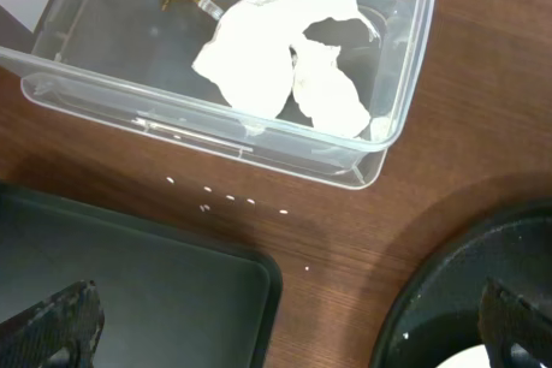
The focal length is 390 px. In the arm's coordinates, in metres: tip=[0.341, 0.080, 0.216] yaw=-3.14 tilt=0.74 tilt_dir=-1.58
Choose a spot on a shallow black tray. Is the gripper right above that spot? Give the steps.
Shallow black tray: at (7, 241)
Spot straight below the gripper: (286, 282)
Error right in the image ~ -0.230 m
Error up in the image ~ 0.028 m
Image right, in the arm's axes = (cos(yaw), sin(yaw)) = (cos(-3.14), sin(-3.14)) = (-1.000, -0.002)
Image up, in the arm's axes = (-sin(yaw), cos(yaw)) = (0.002, -1.000)
Move = error right * image right + error up * image up = -0.230 * (-1.000, -0.002) + 0.028 * (0.002, -1.000) = (0.230, -0.028) m
Goal = tip + move = (0.341, 0.080) + (0.230, -0.028) = (0.571, 0.052) m
Length of the move = sqrt(0.230**2 + (-0.028)**2) = 0.232 m
Lined up (within 0.02 m)? 0.232 >= 0.02, so no
